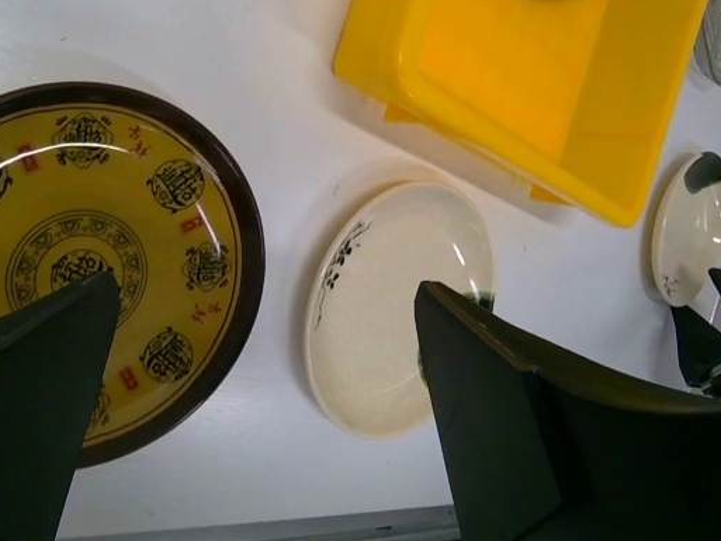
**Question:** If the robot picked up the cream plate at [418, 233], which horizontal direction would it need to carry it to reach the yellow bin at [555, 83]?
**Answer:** right

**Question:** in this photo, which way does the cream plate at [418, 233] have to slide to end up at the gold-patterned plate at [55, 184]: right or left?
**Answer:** left

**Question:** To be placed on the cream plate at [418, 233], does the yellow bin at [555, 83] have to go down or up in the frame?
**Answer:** down

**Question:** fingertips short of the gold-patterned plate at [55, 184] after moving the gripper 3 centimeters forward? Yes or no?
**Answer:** yes

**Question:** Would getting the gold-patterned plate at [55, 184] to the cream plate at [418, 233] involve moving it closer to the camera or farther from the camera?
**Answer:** farther

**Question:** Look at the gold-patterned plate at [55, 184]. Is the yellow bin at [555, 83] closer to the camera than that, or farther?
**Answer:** farther

